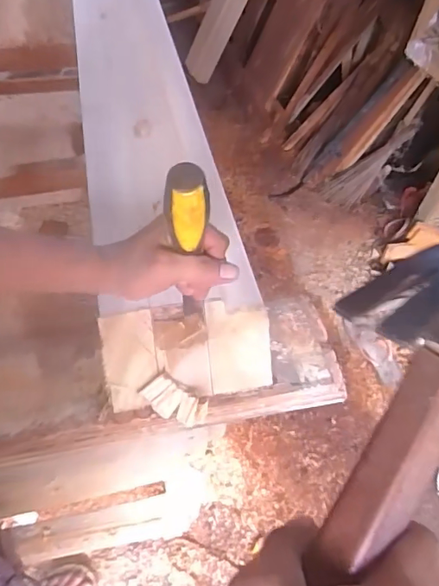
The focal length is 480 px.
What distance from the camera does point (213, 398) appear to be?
0.534 meters

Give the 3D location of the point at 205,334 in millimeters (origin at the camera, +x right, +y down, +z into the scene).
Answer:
(-16, 41, 507)

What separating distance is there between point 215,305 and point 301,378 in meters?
0.131

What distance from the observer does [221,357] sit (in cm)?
51.5

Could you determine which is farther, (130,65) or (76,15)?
(76,15)

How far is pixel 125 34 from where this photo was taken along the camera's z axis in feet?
2.675

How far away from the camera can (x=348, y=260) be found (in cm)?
173.8

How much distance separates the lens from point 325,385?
55.2 centimetres

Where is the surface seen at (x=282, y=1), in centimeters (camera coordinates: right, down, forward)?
(26.3, -121.4, 189.7)

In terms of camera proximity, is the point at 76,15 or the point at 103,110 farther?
the point at 76,15

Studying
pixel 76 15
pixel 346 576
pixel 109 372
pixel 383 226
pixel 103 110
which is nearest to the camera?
pixel 346 576

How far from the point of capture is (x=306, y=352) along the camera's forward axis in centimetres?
57.1

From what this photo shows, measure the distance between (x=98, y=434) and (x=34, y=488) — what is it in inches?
5.41

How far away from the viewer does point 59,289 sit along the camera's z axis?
398mm

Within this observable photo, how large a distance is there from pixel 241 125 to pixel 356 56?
0.542m

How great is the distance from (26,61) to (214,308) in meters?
0.813

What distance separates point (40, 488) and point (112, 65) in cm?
66.8

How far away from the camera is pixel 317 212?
75.03 inches

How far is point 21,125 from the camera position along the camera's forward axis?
2.007 metres

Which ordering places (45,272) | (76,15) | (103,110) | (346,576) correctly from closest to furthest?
(346,576)
(45,272)
(103,110)
(76,15)

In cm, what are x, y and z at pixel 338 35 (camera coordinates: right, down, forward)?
(51.2, -110.8, 198.8)

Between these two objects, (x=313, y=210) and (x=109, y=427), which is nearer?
(x=109, y=427)

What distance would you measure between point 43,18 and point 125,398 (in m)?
0.933
